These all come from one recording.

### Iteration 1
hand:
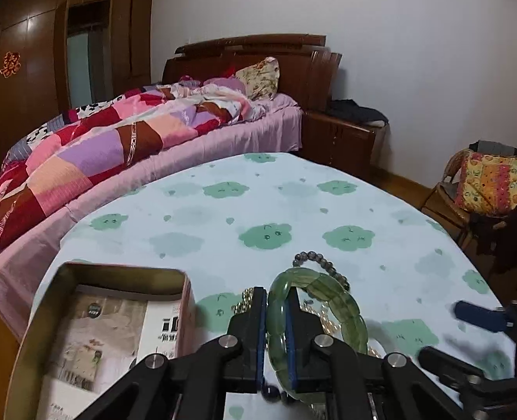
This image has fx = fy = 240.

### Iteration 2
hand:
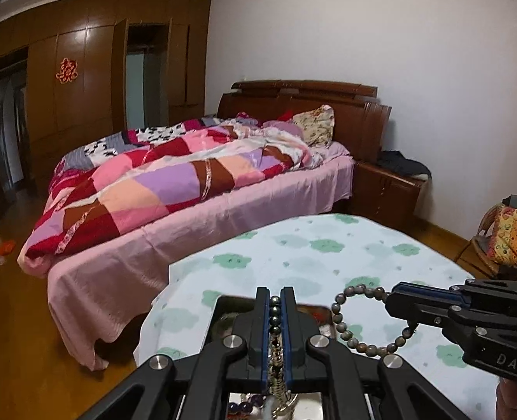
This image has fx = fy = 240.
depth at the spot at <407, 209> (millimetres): 1423
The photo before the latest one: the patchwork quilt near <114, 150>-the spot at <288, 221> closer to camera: spot at <288, 221>
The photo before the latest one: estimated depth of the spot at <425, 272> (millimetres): 235
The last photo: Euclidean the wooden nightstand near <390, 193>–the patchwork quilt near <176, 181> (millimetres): 1378
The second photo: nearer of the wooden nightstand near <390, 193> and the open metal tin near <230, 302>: open metal tin
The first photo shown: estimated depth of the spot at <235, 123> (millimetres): 1273
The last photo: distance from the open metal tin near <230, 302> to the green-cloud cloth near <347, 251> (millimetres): 267
